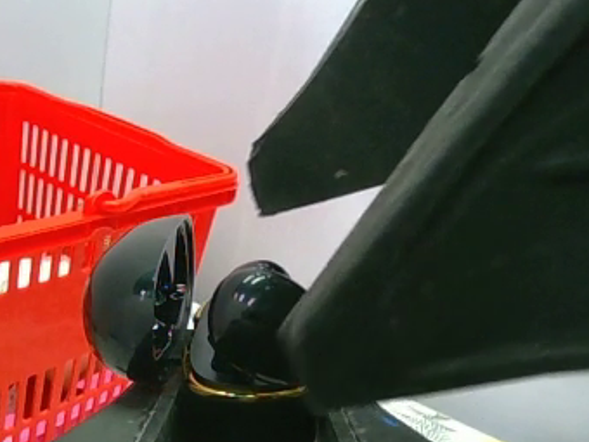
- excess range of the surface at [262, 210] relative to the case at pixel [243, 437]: 6.7 centimetres
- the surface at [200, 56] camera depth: 81.6 centimetres
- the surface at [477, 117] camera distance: 6.8 centimetres
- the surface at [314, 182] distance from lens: 16.4 centimetres
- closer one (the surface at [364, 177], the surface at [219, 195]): the surface at [364, 177]
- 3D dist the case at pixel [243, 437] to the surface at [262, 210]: 7.5 centimetres
